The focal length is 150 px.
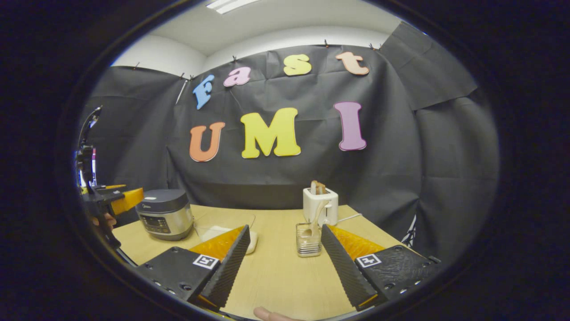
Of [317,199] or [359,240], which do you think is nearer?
[359,240]

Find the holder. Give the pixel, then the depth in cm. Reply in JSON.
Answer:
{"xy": [308, 240], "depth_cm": 37.3}

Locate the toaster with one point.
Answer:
(319, 204)

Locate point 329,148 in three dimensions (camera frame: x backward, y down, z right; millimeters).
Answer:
(-715, -151, 245)

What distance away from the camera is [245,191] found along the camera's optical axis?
868mm

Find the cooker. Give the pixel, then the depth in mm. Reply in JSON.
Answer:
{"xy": [164, 212], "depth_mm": 368}

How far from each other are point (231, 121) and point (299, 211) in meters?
0.760

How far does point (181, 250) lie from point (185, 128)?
123.3 cm

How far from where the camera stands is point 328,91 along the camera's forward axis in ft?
2.286

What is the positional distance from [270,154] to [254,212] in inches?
15.51

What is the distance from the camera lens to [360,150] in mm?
688

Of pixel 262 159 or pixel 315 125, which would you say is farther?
pixel 262 159

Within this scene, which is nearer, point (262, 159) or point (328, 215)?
point (328, 215)

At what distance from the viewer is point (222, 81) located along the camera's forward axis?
0.869m

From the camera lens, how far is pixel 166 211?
372mm

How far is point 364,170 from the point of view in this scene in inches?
28.09

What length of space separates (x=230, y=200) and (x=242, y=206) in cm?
9.3

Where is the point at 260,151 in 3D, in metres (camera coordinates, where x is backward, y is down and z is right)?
(-0.826, -0.148, -0.124)

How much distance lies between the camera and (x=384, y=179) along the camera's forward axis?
2.199ft

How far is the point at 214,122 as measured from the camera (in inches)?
35.25
